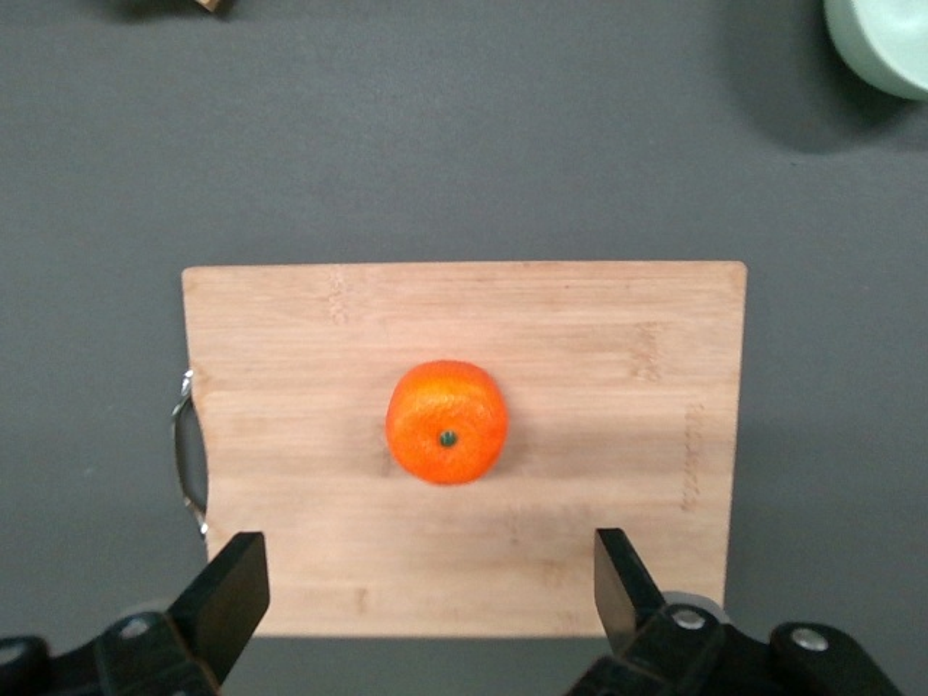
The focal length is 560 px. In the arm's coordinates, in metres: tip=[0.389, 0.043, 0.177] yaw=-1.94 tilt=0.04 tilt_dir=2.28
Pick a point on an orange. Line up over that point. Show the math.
Orange: pixel (445, 413)
Spot straight below the gripper: (453, 446)
Error right in the image ≈ -0.003 m
Error up in the image ≈ 0.016 m
Image right, in the arm's axes = (cos(yaw), sin(yaw)) = (cos(-1.94), sin(-1.94)) = (-0.361, -0.933)
Image up, in the arm's axes = (-sin(yaw), cos(yaw)) = (0.933, -0.361)
Move = error right · image right + error up · image up = -0.003 · (-0.361, -0.933) + 0.016 · (0.933, -0.361) = (0.016, -0.003) m
Goal = tip + move = (0.389, 0.043) + (0.016, -0.003) = (0.405, 0.040) m
Distance to move = √(0.016² + (-0.003)²) = 0.016 m
Lined up before moving (within 0.02 m)? 0.016 < 0.02, so yes
